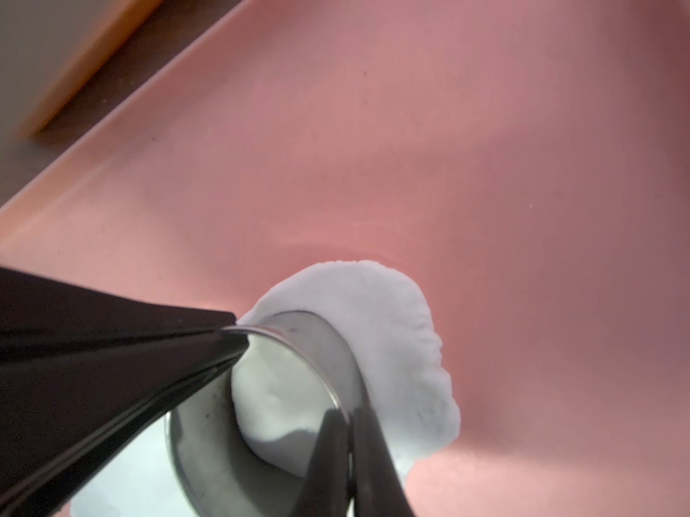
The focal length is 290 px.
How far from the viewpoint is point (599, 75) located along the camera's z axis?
10.6 centimetres

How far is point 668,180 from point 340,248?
11.5 cm

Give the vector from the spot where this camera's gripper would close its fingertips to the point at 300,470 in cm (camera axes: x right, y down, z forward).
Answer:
(-1.4, 3.5, 3.0)

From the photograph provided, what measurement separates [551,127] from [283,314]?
4.85 inches

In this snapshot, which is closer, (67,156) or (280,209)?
(280,209)

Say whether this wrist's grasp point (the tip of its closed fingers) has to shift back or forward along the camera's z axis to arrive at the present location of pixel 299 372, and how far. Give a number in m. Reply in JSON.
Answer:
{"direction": "forward", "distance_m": 0.027}

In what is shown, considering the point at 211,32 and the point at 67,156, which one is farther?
the point at 67,156

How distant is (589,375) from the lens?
114mm

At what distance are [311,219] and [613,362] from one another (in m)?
0.127

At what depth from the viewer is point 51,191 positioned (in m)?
0.176

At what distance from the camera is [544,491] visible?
121 mm

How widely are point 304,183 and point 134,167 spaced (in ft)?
0.349

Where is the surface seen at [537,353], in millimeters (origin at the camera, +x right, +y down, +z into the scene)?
(74, 35, 117)

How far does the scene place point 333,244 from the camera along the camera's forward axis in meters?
0.134

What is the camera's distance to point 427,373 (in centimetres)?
12.5

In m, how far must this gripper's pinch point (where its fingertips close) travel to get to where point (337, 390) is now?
0.010

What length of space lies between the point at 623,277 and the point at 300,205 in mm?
125

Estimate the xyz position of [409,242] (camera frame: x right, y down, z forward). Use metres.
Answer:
(0.027, -0.006, 0.125)

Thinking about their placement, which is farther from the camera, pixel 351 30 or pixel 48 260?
pixel 48 260

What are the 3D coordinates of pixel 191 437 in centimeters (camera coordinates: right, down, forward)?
(-6.5, 7.1, 11.8)

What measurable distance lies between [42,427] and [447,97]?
14.6 centimetres

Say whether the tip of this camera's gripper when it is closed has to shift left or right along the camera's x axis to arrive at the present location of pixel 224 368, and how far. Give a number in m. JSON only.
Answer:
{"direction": "left", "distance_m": 0.040}

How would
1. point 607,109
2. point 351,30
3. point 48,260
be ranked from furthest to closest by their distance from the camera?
point 48,260 → point 351,30 → point 607,109

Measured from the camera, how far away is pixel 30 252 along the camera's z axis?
0.184 metres

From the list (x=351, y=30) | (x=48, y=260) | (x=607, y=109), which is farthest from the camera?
(x=48, y=260)

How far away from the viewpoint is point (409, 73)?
0.399ft

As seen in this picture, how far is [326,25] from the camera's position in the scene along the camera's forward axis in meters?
0.130
